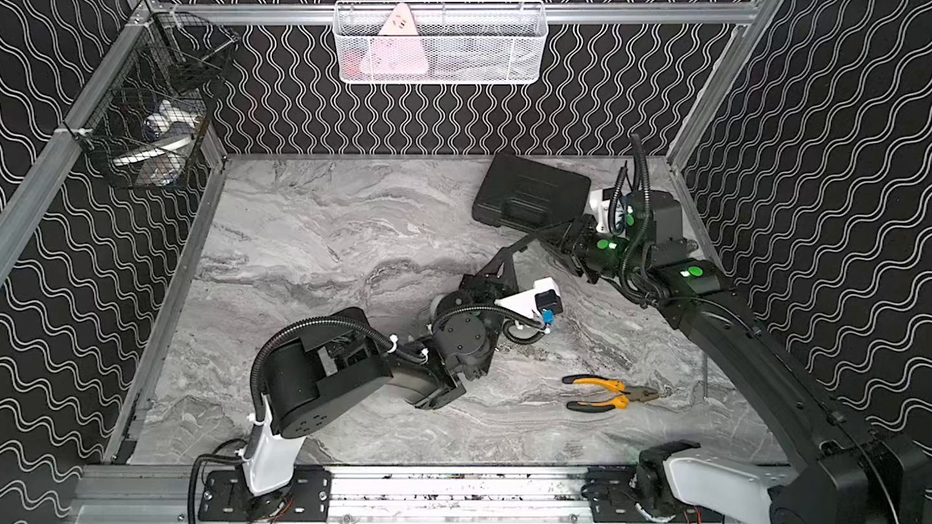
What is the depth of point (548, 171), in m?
1.149
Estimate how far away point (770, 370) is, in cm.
47.2
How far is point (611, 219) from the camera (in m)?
0.659
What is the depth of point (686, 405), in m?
0.852
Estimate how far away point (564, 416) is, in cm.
83.9
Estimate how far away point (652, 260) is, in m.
0.607
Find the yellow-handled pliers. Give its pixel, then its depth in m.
(625, 392), 0.863 m
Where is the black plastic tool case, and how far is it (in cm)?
(515, 193), 109.0 cm
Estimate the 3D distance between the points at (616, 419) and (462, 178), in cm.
61.6
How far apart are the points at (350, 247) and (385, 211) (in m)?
0.126
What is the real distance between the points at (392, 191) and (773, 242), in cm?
78.8
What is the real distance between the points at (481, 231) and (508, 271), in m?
0.341
